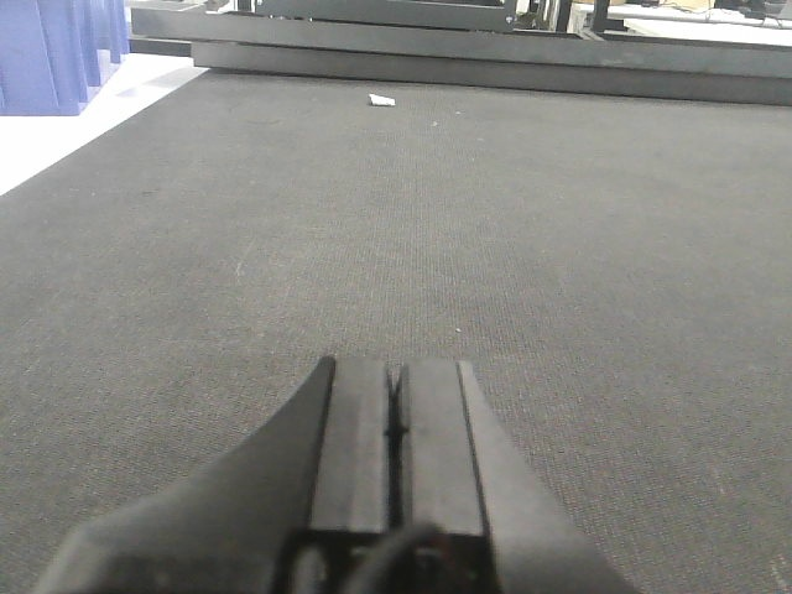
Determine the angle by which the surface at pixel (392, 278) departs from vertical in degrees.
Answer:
approximately 90 degrees
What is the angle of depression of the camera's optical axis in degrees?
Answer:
approximately 31 degrees
